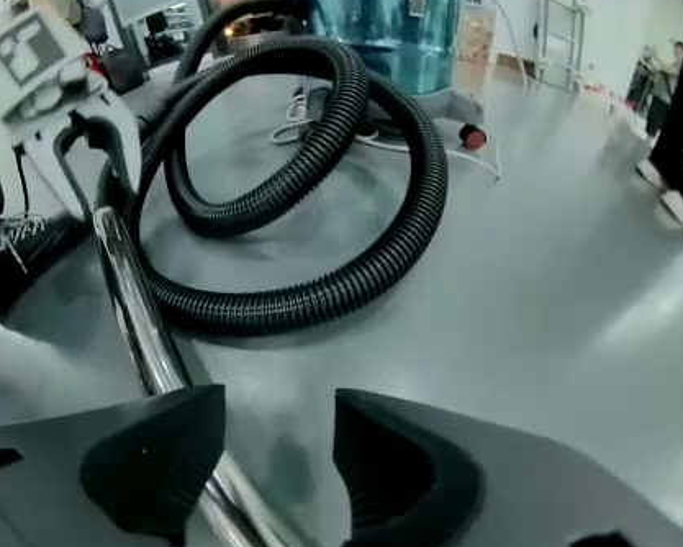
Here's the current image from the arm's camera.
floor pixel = (328, 362)
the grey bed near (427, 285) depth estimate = can't see any grey bed
